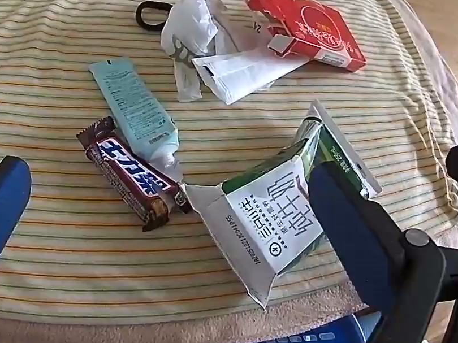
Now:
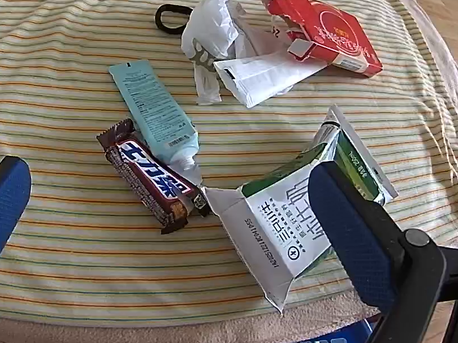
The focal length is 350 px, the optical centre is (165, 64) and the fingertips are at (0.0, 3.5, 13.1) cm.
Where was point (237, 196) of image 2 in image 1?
[217, 193]
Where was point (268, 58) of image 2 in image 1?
[248, 54]
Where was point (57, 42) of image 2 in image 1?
[39, 40]
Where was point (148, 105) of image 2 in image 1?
[129, 103]
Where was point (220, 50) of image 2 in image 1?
[200, 47]
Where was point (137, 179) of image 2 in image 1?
[117, 177]
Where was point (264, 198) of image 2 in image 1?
[245, 194]
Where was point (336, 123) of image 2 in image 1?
[317, 118]
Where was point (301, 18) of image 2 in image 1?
[282, 14]
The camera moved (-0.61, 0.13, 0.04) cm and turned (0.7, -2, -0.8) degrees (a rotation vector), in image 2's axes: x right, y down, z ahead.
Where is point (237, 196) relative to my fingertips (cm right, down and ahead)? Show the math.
Match in image 1: (217, 193)
Lens distortion: too large to triangulate
Estimated depth ≈ 19.8 cm
Right of the camera ≈ 4.3 cm
Down from the camera ≈ 8.0 cm
From the fingertips = (right, down, depth) - fingertips = (4.3, 8.0, 19.8) - (0.0, 3.5, 13.1) = (4.3, 4.5, 6.7) cm
If I closed now, would that point be between the fingertips? no
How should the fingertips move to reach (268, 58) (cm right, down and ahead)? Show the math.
Match in image 1: (248, 54)
Lens distortion: small
With the camera's turn undone = (248, 54) rotated by (-0.7, 2, 0.8) degrees = (261, 59)
Shift in x = 261 - 268 = -7 px, too small to triangulate
Estimated depth ≈ 27.8 cm
Right of the camera ≈ 8.4 cm
Down from the camera ≈ -0.5 cm
From the fingertips = (right, down, depth) - fingertips = (8.4, -0.5, 27.8) - (0.0, 3.5, 13.1) = (8.4, -4.0, 14.7) cm
If I closed now, would that point be between the fingertips? no
